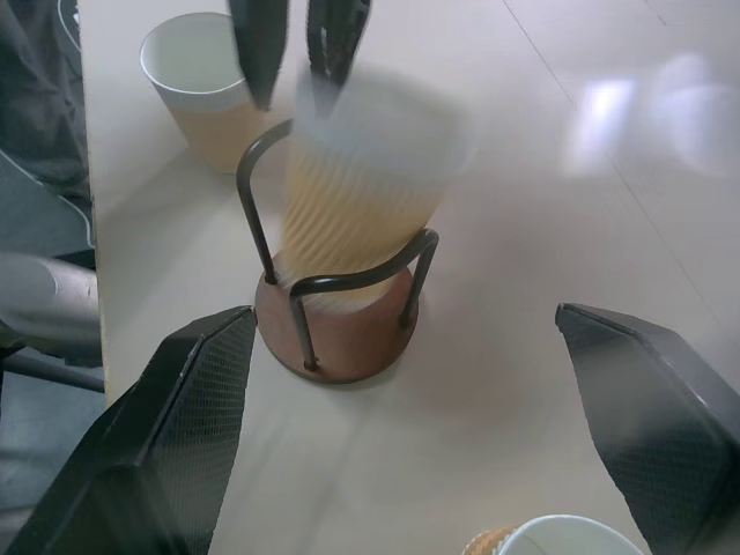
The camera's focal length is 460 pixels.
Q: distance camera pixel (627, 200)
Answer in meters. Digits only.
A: 0.349
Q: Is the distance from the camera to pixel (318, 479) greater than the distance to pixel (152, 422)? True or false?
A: True.
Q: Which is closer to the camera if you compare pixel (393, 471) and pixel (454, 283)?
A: pixel (393, 471)
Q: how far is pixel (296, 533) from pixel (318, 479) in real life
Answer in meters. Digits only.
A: 0.029
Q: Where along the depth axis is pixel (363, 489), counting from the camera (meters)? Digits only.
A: 0.254
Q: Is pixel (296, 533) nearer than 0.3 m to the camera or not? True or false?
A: True.
